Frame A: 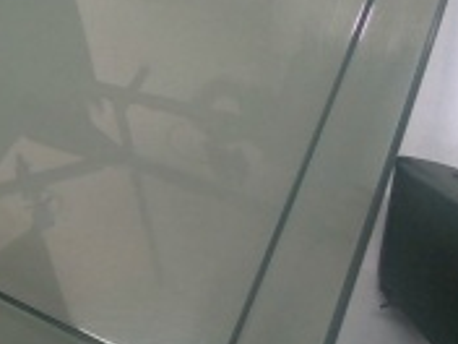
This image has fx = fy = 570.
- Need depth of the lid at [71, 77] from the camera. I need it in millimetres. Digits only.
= 118
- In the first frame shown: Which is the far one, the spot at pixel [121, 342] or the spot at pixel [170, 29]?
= spot at pixel [170, 29]
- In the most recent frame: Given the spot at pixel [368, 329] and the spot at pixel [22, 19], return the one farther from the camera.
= spot at pixel [22, 19]
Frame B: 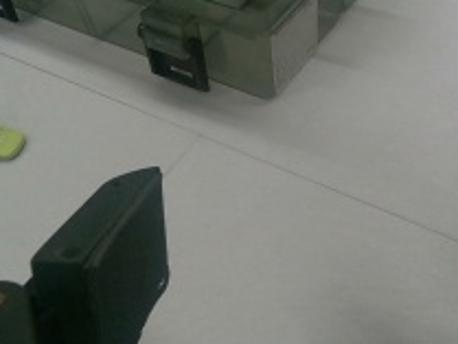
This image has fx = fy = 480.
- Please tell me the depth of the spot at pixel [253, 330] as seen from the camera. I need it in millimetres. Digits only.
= 136
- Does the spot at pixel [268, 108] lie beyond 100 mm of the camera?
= Yes
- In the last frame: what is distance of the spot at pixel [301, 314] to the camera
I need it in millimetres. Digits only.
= 136
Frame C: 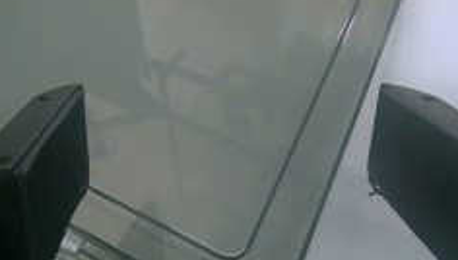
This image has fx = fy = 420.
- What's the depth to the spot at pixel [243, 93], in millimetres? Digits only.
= 146
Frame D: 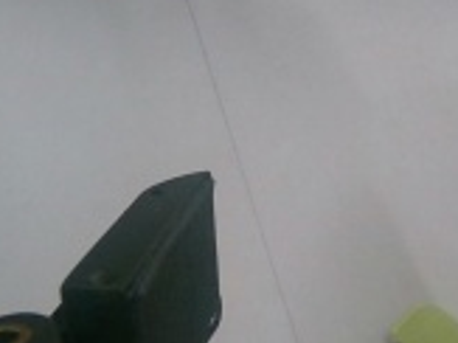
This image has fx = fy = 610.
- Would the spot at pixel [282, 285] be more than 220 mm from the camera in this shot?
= No
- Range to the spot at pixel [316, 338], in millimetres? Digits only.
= 151
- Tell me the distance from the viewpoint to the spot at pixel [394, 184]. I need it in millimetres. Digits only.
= 170
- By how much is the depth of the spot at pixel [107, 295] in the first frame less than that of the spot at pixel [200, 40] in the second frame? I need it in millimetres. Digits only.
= 87
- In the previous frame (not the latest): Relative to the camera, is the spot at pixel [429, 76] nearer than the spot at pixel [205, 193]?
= No
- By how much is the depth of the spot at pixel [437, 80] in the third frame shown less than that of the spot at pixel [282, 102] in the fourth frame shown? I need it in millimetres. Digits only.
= 47
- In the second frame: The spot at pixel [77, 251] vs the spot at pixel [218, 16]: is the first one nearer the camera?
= Yes
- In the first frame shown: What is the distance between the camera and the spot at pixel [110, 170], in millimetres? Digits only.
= 103
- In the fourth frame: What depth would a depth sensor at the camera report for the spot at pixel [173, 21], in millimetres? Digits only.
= 221
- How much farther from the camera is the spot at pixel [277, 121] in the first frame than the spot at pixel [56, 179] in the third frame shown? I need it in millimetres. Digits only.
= 24
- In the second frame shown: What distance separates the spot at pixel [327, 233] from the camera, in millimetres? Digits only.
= 151
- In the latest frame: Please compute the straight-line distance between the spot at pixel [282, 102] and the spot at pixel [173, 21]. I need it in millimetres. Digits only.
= 55
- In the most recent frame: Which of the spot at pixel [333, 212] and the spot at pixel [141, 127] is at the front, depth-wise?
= spot at pixel [333, 212]
